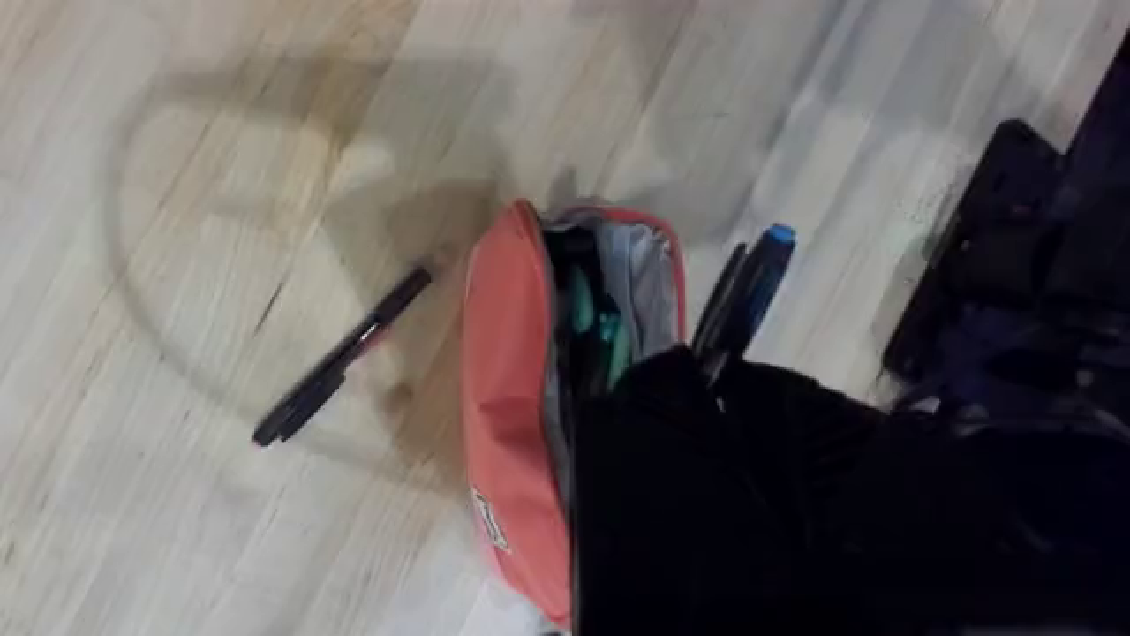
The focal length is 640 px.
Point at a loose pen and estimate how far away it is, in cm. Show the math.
Location: (341, 355)
Edges: (259, 444), (432, 272)
Size in the image = √((432 - 259)² + (444 - 272)²) = 244 px
Real size ≈ 12.9 cm
Depth = focal length · real size / size in the image = 640 · 12.9 / 244 = 33.8 cm
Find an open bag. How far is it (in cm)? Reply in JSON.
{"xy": [521, 407], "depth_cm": 31.6}
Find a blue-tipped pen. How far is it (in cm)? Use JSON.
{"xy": [751, 290], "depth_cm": 19.0}
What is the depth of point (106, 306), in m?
0.319
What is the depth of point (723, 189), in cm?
40.8
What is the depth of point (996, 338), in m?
0.461
